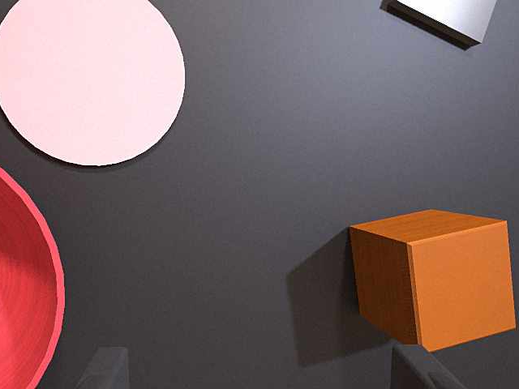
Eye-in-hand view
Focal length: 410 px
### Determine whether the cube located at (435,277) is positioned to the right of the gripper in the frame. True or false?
True

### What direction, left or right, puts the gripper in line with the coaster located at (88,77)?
Left

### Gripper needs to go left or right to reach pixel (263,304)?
Right

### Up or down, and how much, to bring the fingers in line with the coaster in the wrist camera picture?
Up by 98 mm

